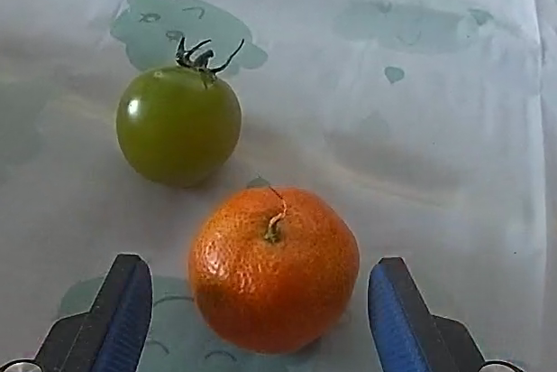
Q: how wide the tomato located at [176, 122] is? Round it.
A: My estimate is 0.04 m.
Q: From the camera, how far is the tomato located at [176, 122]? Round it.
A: 0.15 m from the camera.
